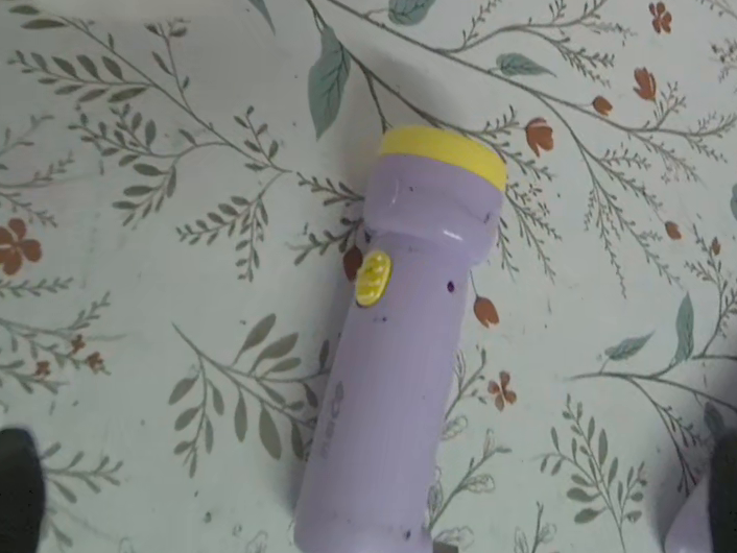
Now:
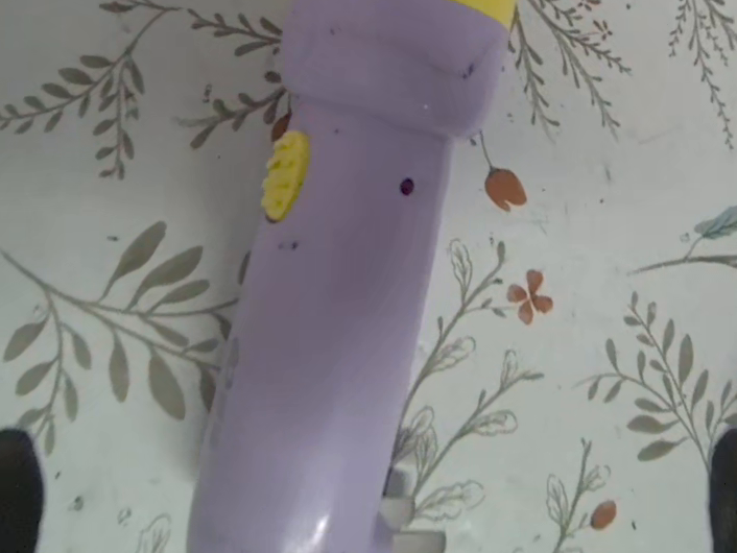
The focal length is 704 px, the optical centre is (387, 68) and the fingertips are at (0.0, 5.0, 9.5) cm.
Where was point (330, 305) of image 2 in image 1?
[407, 358]
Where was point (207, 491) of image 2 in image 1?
[314, 493]
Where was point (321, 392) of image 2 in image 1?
[401, 416]
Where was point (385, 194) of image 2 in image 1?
[439, 290]
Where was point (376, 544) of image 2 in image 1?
[424, 536]
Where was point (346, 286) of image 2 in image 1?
[416, 347]
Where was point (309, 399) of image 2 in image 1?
[393, 420]
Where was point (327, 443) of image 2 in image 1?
[402, 451]
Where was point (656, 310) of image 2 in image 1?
[582, 409]
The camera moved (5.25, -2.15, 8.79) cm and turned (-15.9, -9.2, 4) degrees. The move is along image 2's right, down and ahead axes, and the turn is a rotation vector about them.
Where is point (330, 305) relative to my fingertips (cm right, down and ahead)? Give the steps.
In image 1: (407, 358)
Lens distortion: small
Corrected for the turn = (407, 358) rotated by (15.9, 9.2, -4) degrees = (530, 145)
Disparity in x = 530 − 330 = 200 px
Pixels from centre = 530 − 387 = 143 px
Depth = (focal length × move right − pixels from centre × move ahead) / disparity = (704 × 5.25 − 143 × 8.79) / 200 = (3696 − 1256.97) / 200 = 2439.03 / 200 = 12.2 cm
Right of the camera ≈ -1.0 cm
Down from the camera ≈ 3.9 cm
Offset = (right, down, depth) − fingertips = (-1.0, 3.9, 12.2) − (0.0, 5.0, 9.5) = (-1.0, -1.1, 2.7) cm
Between the fingers? no
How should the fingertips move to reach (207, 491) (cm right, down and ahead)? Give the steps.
In image 1: (314, 493)
Lens distortion: small
Corrected for the turn = (314, 493) rotated by (15.9, 9.2, -4) degrees = (450, 259)
Disparity in x = 450 − 207 = 243 px
Pixels from centre = 450 − 387 = 63 px
Depth = (focal length × move right − pixels from centre × move ahead) / disparity = (704 × 5.25 − 63 × 8.79) / 243 = (3696 − 553.77) / 243 = 3142.23 / 243 = 12.9 cm
Right of the camera ≈ -3.3 cm
Down from the camera ≈ 7.2 cm
Offset = (right, down, depth) − fingertips = (-3.3, 7.2, 12.9) − (0.0, 5.0, 9.5) = (-3.3, 2.2, 3.4) cm
Between the fingers? no
